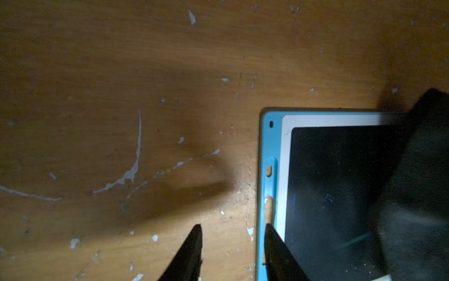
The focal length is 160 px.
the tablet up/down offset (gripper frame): 1.8 cm up.
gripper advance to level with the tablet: 5.4 cm.
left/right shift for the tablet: 8.2 cm right.
